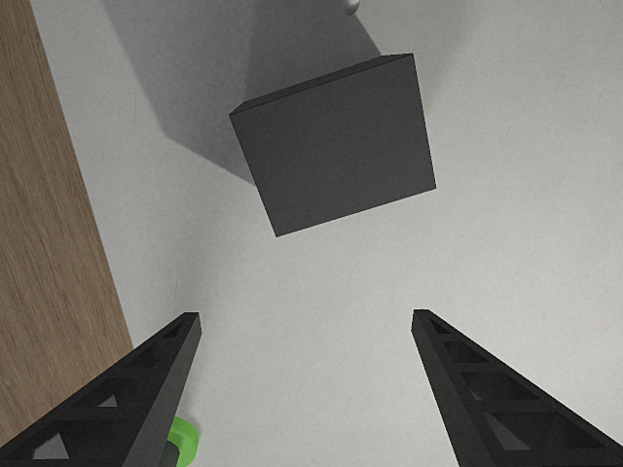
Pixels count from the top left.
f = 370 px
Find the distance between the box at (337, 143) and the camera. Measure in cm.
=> about 26.1 centimeters
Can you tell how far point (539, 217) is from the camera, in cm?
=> about 39.3 centimeters
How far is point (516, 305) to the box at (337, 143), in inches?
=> about 12.6 inches
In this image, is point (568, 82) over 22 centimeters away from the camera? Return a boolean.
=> true
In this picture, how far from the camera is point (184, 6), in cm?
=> about 29.8 centimeters
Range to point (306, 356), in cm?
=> about 45.4 centimeters
